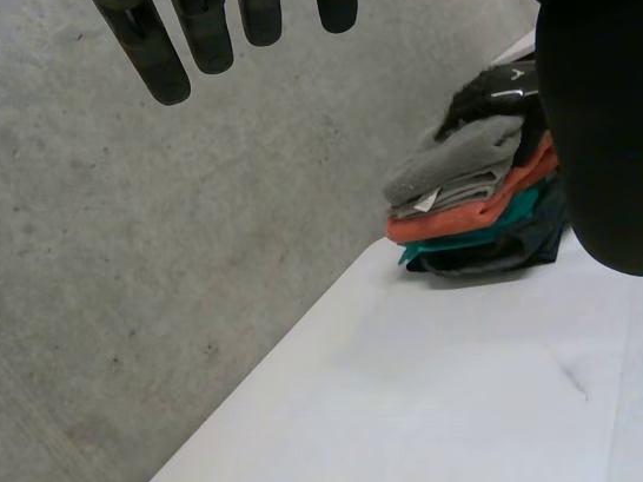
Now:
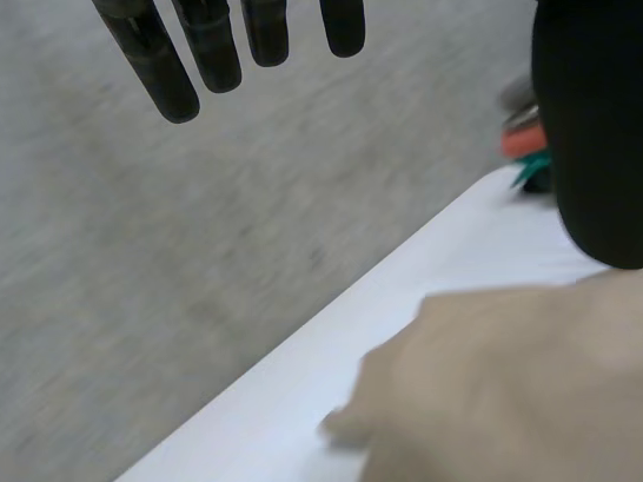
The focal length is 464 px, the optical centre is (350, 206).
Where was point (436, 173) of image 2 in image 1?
[326, 247]
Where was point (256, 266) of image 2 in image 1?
[146, 370]
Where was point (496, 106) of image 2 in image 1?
[375, 179]
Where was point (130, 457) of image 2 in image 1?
out of view
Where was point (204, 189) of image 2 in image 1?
[84, 293]
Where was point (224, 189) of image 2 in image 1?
[107, 290]
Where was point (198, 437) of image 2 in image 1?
out of view
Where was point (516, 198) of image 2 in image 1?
[403, 276]
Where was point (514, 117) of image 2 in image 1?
[395, 207]
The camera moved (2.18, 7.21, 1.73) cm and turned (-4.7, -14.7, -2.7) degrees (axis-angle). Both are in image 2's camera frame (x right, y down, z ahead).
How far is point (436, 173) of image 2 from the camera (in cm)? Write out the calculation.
Same point in image 1: (326, 247)
Lens distortion: small
With the camera's turn undone = (326, 247) rotated by (4.7, 14.7, 2.7) degrees = (445, 211)
Parallax in y = 211 - 173 = 38 px
Pixels from centre = 211 - 206 = 5 px
Depth = (focal length * move down - pixels from centre * move ahead) / parallax = (464 * 7.21 - 5 * 1.73) / 38 = (3345.44 - 8.65) / 38 = 3336.79 / 38 = 87.8 cm
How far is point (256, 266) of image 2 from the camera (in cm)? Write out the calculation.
Same point in image 1: (146, 370)
Lens distortion: small
With the camera's turn undone = (146, 370) rotated by (4.7, 14.7, 2.7) degrees = (273, 312)
Parallax in y = 312 - 266 = 46 px
Pixels from centre = 312 - 206 = 106 px
Depth = (focal length * move down - pixels from centre * move ahead) / parallax = (464 * 7.21 - 106 * 1.73) / 46 = (3345.44 - 183.38) / 46 = 3162.06 / 46 = 68.7 cm
